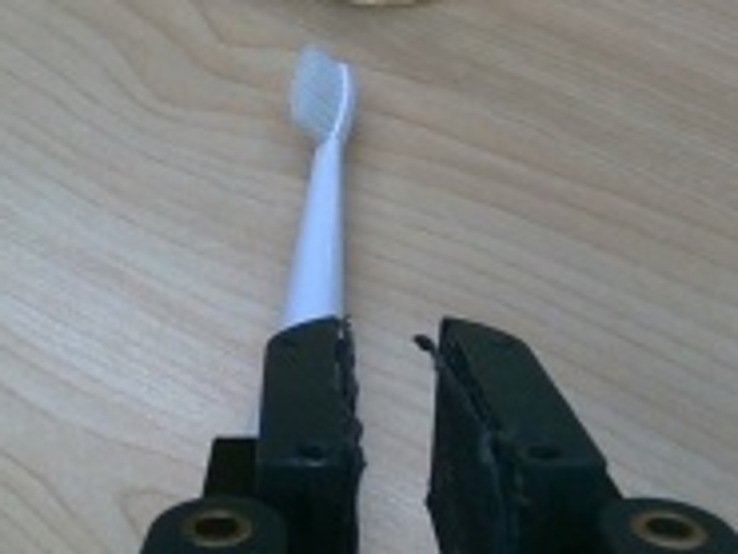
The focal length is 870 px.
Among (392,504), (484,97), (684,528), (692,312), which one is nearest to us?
(684,528)

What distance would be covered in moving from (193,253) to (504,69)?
0.10 metres

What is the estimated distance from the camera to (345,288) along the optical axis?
0.21 metres

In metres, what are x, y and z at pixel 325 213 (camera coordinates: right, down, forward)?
(-0.011, -0.015, 0.208)

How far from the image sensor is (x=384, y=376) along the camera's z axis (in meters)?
0.20

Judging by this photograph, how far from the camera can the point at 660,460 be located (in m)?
0.19

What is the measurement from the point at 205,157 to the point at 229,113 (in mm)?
15

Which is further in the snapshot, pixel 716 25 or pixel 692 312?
pixel 716 25

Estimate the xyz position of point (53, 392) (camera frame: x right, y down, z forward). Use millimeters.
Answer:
(-72, 27, 194)

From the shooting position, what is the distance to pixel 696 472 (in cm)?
18.5

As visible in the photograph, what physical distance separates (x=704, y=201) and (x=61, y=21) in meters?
0.18

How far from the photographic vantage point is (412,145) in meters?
0.22

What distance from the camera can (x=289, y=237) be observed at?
212mm

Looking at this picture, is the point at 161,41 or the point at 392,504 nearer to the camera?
the point at 392,504

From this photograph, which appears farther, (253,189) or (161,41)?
(161,41)

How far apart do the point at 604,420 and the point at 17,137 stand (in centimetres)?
16.4

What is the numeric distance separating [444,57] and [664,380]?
0.10 meters

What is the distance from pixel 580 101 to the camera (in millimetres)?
230

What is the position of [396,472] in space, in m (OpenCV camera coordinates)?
(0.006, 0.042, 0.185)

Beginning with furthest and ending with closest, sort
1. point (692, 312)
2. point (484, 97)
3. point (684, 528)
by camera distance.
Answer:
point (484, 97) → point (692, 312) → point (684, 528)

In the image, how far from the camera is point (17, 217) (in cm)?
21.6

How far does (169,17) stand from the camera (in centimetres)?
24.5

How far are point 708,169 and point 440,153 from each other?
6.5 cm
